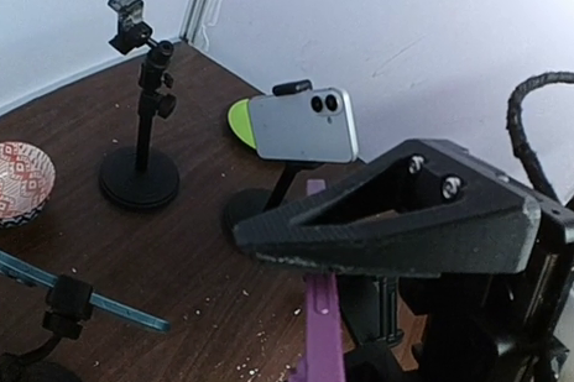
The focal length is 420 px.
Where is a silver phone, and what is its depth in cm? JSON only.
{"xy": [307, 125], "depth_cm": 39.5}
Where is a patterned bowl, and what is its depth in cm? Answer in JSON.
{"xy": [8, 179], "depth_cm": 42.5}
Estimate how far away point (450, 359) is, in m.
0.14
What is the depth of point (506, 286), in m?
0.13
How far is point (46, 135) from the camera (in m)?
0.52
